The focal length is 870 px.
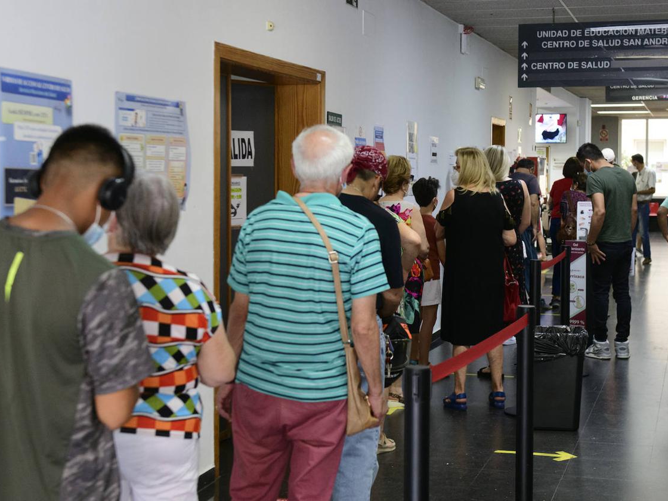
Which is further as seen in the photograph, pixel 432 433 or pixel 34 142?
pixel 432 433

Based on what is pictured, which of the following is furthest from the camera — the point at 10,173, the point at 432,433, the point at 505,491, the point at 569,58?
the point at 569,58

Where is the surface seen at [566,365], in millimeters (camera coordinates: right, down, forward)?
(1351, 671, 5075)

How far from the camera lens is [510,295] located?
559 cm

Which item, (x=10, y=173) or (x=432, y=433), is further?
(x=432, y=433)

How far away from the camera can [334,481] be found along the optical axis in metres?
2.66

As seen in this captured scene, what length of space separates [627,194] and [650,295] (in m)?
4.49

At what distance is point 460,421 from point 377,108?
2481mm

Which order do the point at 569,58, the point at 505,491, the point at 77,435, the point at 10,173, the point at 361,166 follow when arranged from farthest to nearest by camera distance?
1. the point at 569,58
2. the point at 505,491
3. the point at 361,166
4. the point at 10,173
5. the point at 77,435

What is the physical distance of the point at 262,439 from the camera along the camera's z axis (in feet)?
8.47

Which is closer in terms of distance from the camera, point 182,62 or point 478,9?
point 182,62

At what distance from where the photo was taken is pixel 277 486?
2685mm

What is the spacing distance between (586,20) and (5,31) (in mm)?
7443

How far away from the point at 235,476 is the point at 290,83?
319 centimetres

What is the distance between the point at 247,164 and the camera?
5172 millimetres

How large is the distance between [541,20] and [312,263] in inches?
282

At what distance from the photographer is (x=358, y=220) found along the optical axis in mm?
2542

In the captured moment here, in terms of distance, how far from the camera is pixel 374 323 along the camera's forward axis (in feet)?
8.31

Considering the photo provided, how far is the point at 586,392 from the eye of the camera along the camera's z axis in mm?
6087

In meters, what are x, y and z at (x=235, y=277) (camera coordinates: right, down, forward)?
(-0.30, 0.08, 2.69)

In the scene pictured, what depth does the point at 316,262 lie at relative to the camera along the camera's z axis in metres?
2.48

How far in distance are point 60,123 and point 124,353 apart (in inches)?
64.1

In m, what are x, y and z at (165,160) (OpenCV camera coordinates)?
(-0.73, -0.39, 3.81)
